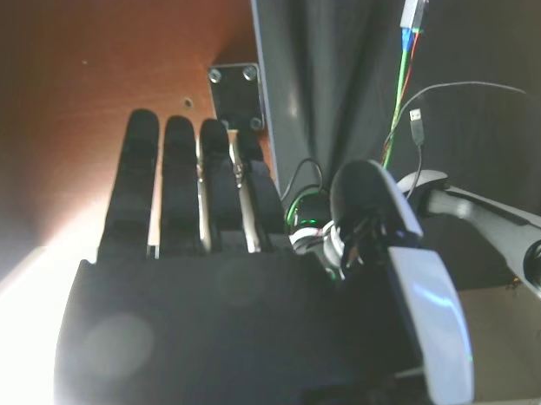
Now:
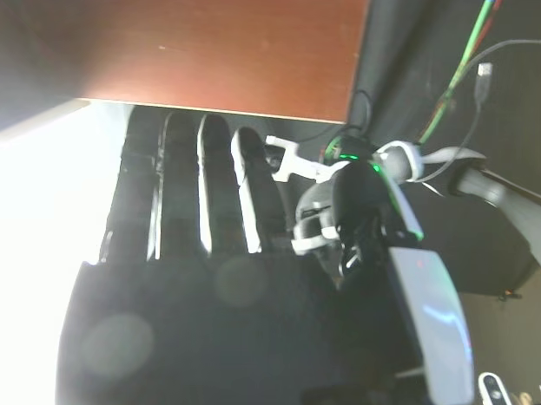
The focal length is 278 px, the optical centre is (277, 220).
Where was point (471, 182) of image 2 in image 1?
[439, 202]
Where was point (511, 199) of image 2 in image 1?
[478, 213]
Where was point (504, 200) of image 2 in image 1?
[472, 215]
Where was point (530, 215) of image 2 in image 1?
[498, 229]
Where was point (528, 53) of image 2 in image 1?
[467, 61]
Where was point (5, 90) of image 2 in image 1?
out of view
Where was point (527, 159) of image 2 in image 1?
[496, 152]
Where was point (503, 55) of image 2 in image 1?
[444, 68]
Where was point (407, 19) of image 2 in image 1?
[345, 61]
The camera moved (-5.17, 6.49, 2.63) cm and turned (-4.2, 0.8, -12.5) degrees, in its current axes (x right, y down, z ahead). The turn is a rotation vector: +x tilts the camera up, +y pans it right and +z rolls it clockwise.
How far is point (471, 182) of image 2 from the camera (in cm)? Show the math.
Match in image 1: (439, 202)
Lens distortion: too large to triangulate
Depth ≈ 48.8 cm
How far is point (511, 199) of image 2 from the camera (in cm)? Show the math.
Match in image 1: (478, 213)
Lens distortion: too large to triangulate
Depth ≈ 43.8 cm
